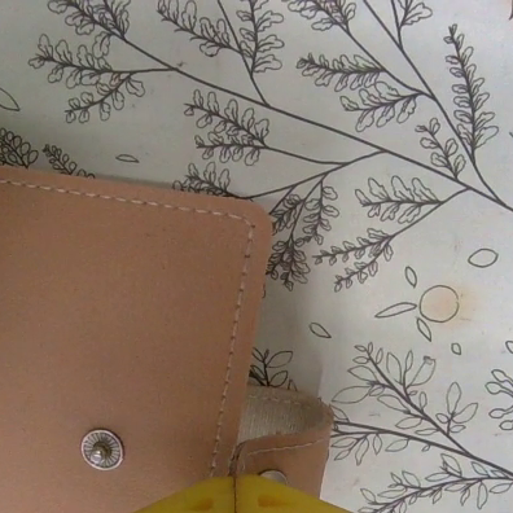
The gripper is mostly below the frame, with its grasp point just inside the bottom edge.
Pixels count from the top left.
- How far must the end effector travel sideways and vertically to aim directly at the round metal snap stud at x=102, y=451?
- left: 2.6cm, up: 0.3cm
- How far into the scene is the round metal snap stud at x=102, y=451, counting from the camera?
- 10.1cm
